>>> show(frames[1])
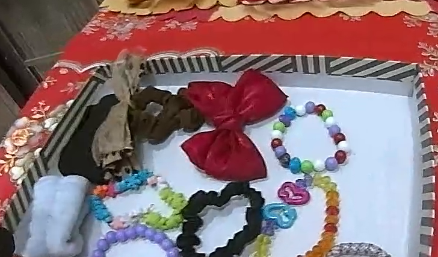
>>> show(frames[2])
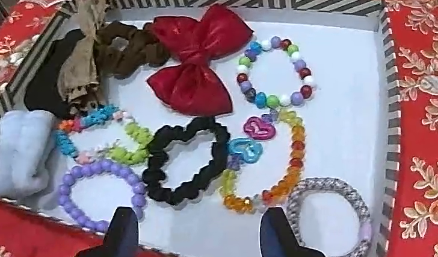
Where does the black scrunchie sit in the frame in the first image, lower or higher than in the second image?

Lower

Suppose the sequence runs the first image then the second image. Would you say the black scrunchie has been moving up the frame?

Yes

